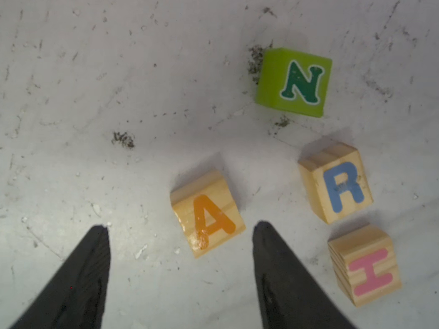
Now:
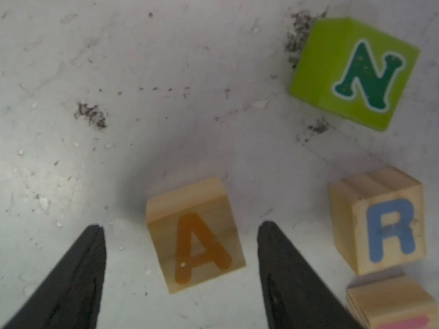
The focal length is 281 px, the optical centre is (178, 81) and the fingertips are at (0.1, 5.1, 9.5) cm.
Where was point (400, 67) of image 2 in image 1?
[321, 73]
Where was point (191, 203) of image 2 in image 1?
[201, 188]
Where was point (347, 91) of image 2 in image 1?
[290, 94]
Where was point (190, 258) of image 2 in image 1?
[206, 228]
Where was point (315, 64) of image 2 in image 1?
[268, 80]
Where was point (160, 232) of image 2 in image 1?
[182, 212]
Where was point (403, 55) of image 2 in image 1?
[321, 65]
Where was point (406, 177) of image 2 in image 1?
[348, 147]
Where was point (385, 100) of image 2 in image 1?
[317, 96]
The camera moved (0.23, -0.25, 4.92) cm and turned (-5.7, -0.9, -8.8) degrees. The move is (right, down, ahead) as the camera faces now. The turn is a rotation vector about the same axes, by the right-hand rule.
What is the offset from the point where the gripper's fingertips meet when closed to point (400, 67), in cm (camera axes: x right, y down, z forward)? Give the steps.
In image 1: (321, 73)
Lens distortion: small
With the camera's turn undone = (321, 73) rotated by (5.7, 0.9, 8.8) degrees = (329, 67)
Disparity in x = 329 - 400 = -71 px
Pixels from centre = 329 - 178 = 151 px
Depth = (focal length * move right - pixels from centre * move ahead) / disparity = (281 * 0.23 - 151 * 4.92) / (-71) = (64.63 - 742.92) / (-71) = -678.29 / (-71) = 9.6 cm
Right of the camera = (x - centre x) * depth / focal length = (400 - 178) * 9.6 / 281 = 7.6 cm
Down from the camera = (y - centre y) * depth / focal length = (67 - 81) * 9.6 / 281 = -0.5 cm
From the fingertips = (right, down, depth) - fingertips = (7.6, -0.5, 9.6) - (0.1, 5.1, 9.5) = (7.5, -5.6, 0.1) cm
Is that point where the fingertips would close? no
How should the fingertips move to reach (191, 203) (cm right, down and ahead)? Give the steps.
In image 1: (201, 188)
Lens distortion: small
With the camera's turn undone = (201, 188) rotated by (5.7, 0.9, 8.8) degrees = (191, 160)
Disparity in y = 160 - 203 = -43 px
Pixels from centre = 160 - 81 = 79 px
Depth = (focal length * move down - pixels from centre * move ahead) / disparity = (281 * (-0.25) - 79 * 4.92) / (-43) = (-70.25 - 388.68) / (-43) = -458.93 / (-43) = 10.7 cm
Right of the camera ≈ 0.5 cm
Down from the camera ≈ 4.3 cm
From the fingertips = (right, down, depth) - fingertips = (0.5, 4.3, 10.7) - (0.1, 5.1, 9.5) = (0.4, -0.8, 1.2) cm
Is that point where the fingertips would close? maybe
